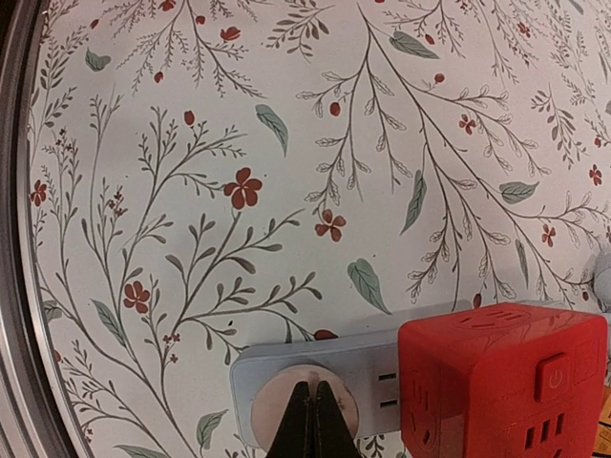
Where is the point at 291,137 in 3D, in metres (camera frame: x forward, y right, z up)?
(0.161, -0.008, 0.045)

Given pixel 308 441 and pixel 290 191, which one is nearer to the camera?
pixel 308 441

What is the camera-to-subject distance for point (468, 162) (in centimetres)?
16.7

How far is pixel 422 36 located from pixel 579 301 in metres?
0.205

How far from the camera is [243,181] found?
15.7 cm

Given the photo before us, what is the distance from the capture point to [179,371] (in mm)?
143

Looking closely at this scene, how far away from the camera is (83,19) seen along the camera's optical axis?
16.4cm

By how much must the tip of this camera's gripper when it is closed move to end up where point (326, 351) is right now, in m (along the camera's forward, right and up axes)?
(0.031, 0.006, 0.003)

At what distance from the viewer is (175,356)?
0.144 metres

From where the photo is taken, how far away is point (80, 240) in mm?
147

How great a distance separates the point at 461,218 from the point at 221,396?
15.5 centimetres

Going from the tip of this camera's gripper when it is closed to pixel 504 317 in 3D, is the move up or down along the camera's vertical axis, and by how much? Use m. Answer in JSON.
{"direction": "up", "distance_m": 0.020}

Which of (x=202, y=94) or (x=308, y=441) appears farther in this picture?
(x=202, y=94)

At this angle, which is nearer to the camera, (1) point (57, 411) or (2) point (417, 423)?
(2) point (417, 423)

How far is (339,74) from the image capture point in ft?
0.551

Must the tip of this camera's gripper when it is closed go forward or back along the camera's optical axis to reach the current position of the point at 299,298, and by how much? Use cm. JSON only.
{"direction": "forward", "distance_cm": 5.9}

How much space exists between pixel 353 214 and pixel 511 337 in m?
0.097

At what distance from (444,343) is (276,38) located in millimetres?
177

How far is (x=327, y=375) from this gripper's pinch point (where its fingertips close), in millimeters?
11

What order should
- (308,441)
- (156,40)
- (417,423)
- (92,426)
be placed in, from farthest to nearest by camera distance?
(156,40), (92,426), (417,423), (308,441)

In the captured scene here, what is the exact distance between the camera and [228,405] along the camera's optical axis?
0.468ft

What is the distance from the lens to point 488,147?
0.169 metres

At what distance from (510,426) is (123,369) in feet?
0.559

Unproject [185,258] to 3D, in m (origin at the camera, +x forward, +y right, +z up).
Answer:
(0.150, -0.059, -0.015)

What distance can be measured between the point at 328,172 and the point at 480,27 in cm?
16.7

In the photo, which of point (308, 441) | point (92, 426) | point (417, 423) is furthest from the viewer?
point (92, 426)

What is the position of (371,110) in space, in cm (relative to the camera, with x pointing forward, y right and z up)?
(16.6, 3.5, 6.3)
